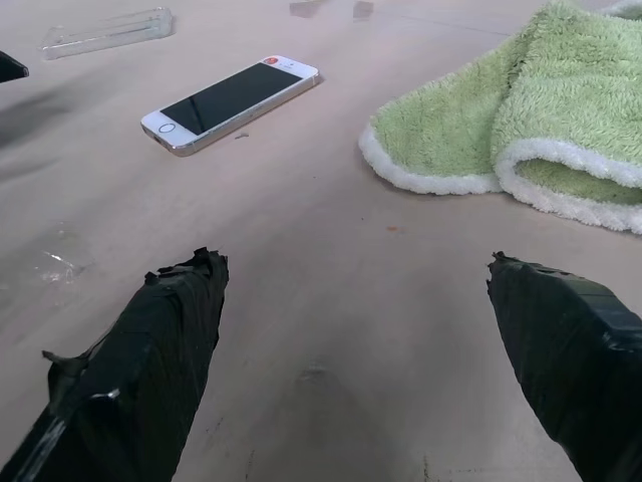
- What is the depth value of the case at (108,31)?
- ~397mm
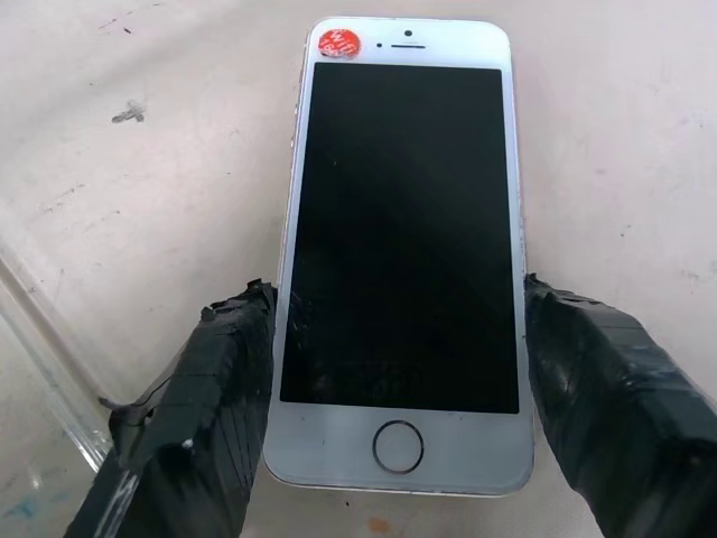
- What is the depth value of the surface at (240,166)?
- ~114mm
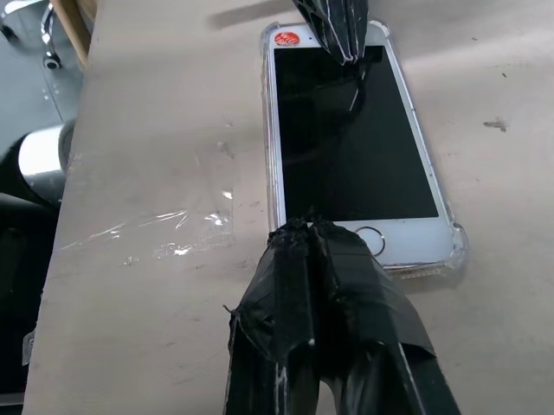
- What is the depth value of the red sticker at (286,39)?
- ~157mm
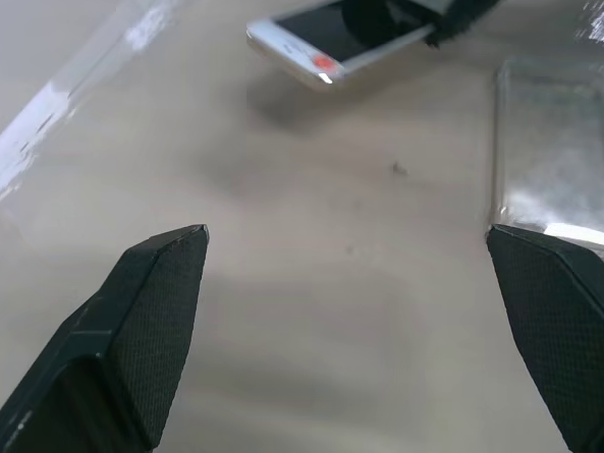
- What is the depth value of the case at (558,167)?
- ~192mm
